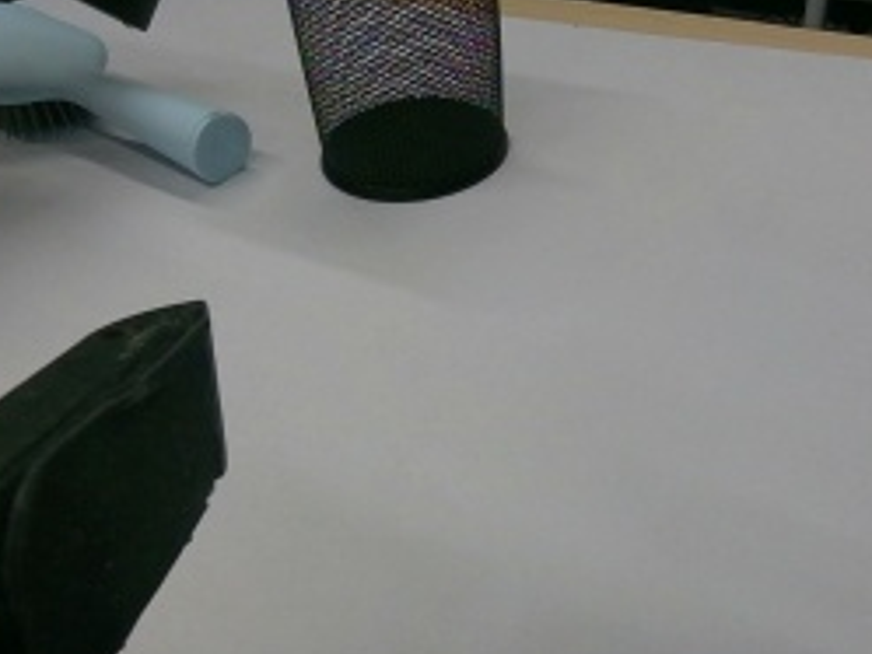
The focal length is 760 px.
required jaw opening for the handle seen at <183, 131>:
1 inch.
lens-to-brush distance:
14 inches.
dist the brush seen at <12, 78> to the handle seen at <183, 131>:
4 inches.
